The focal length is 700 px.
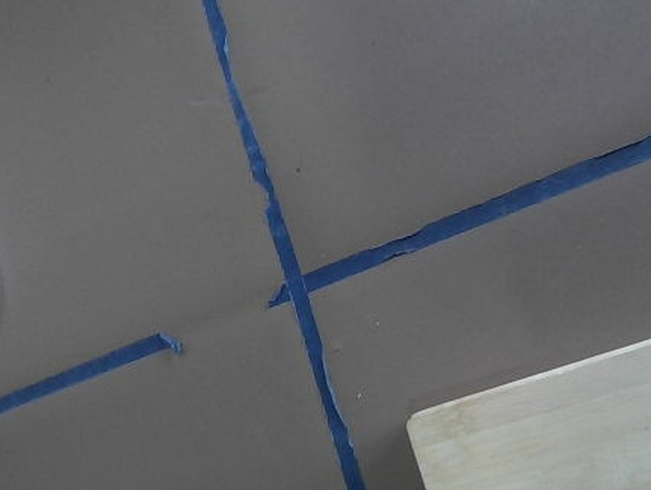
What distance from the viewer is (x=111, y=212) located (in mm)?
425

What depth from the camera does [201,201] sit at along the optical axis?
399mm

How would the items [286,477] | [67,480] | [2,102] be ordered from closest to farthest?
[286,477] < [67,480] < [2,102]

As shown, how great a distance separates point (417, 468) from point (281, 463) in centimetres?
7.5

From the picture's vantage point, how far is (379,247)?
353mm

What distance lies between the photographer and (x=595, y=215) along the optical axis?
310 mm

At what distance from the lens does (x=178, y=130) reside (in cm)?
40.8

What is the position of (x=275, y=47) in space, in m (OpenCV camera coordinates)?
(-0.027, -0.107, 0.385)

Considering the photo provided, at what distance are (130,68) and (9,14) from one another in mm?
109

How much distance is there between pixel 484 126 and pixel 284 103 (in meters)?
0.110

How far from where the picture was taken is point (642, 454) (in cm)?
28.2

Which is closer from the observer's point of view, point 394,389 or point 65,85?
point 394,389

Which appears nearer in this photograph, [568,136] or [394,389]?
[568,136]

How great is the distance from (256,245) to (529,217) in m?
0.147

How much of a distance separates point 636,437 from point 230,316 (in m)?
0.214

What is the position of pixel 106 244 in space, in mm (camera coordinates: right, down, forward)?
(-130, 0, 425)

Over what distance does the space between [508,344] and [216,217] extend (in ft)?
0.571

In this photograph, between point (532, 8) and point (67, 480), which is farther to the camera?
point (67, 480)

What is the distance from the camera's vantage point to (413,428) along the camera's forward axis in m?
0.323

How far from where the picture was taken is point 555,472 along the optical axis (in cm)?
29.5

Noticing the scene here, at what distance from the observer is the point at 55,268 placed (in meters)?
0.440

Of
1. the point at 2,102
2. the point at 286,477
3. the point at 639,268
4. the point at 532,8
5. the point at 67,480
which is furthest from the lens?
the point at 2,102

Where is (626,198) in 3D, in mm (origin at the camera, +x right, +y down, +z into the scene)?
(134, -21, 305)
